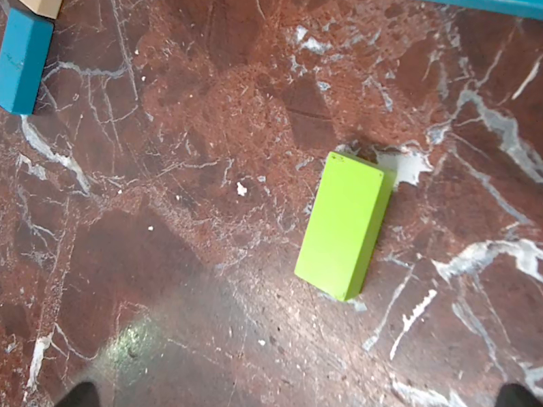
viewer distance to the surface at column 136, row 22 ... 10.0in
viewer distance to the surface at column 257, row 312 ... 8.7in
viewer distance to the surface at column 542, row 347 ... 6.1in
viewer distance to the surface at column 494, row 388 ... 6.5in
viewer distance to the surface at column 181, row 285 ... 9.7in
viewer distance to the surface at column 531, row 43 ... 5.8in
